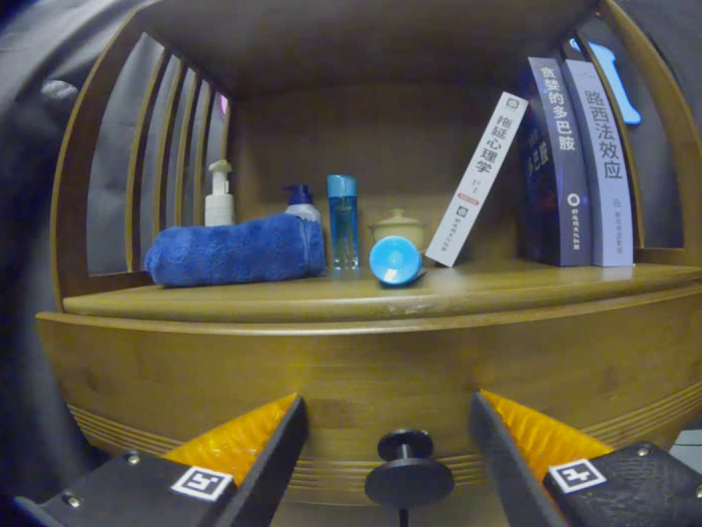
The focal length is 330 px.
Query: What distance separates point (545, 49) from the camera?
a) 33 cm
b) 20 cm
Result: a) 33 cm
Query: Please give distance of the white book at (477, 178) from the rolled blue towel at (236, 249).
a) 13 cm
b) 53 cm
c) 107 cm
d) 26 cm
Result: d) 26 cm
Query: Now determine: the dark-capped bottle at (301, 200) or the white book at (477, 178), which is farther from the camera?
a) the white book
b) the dark-capped bottle
Result: b) the dark-capped bottle
